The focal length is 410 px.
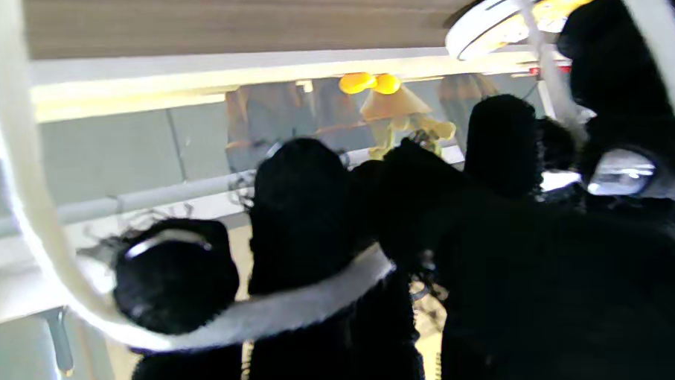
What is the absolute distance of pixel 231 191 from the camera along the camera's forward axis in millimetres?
475

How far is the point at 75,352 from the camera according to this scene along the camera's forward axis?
383 mm

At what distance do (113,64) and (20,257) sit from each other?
0.654 ft

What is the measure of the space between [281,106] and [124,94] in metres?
0.175

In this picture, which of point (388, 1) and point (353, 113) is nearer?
point (388, 1)

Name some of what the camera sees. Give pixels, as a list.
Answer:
- white lace (283, 314)

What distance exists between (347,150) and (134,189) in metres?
0.261

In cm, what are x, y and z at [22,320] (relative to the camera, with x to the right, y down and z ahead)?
(-28.8, 11.9, 36.7)

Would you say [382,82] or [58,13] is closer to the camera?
[58,13]

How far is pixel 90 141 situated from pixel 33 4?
0.530 feet

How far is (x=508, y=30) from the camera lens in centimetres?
45.6

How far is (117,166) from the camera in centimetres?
42.6

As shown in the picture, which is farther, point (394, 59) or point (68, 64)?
point (394, 59)

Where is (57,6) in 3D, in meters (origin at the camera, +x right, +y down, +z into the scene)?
(-0.199, -0.130, 0.289)

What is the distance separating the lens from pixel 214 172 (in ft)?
1.541

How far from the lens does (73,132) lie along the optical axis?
408mm

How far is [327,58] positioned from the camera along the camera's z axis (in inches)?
18.93

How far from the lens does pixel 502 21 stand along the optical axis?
0.446 m
